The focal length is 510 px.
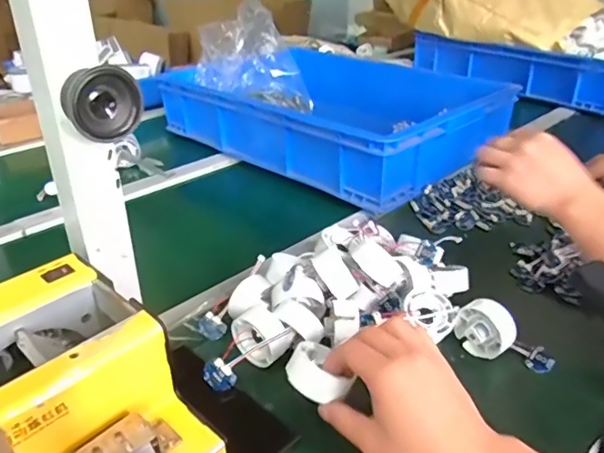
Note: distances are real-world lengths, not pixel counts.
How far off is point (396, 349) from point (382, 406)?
4.2 cm

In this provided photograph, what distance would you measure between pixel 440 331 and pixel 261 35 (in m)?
0.803

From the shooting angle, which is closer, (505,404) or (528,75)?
(505,404)

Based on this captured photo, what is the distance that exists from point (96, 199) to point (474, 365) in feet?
1.264

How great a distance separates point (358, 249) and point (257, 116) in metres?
0.386

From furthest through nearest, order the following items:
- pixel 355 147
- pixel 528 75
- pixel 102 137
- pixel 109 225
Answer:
pixel 528 75
pixel 355 147
pixel 109 225
pixel 102 137

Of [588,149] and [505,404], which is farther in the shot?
[588,149]

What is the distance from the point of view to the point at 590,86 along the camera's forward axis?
3.716 ft

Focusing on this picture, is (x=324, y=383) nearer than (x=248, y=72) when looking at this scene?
Yes

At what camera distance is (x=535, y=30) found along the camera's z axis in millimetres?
1219

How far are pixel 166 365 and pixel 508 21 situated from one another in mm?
1270

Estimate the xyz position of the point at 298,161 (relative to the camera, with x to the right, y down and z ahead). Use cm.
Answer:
(-0.5, -10.7, 83.4)

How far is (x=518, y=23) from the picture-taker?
4.089 ft

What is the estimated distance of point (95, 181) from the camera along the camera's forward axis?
409 mm

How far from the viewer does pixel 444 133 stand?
2.543 feet

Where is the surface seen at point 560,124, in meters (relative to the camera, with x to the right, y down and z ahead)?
(0.584, -0.231, 1.141)

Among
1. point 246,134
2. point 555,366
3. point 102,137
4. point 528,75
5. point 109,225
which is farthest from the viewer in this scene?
point 528,75

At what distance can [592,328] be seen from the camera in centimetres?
54.4

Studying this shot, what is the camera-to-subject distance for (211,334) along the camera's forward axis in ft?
1.721

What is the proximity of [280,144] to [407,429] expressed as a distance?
586 millimetres

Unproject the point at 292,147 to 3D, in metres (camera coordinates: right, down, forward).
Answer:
(-0.016, -0.129, 0.829)

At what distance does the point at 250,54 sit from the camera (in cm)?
105.7

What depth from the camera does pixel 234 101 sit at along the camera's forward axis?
2.972ft
